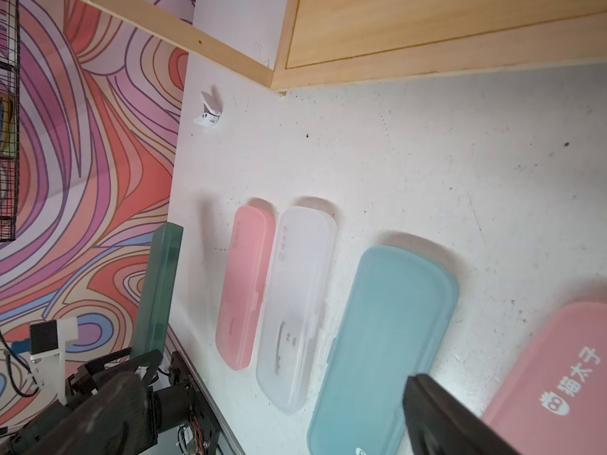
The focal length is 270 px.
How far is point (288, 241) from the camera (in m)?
0.312
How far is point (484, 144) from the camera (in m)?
0.187
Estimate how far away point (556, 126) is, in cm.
16.1
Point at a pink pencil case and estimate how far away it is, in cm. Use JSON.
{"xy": [251, 232], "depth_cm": 36.6}
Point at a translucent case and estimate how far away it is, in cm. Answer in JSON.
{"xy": [305, 226], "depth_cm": 29.1}
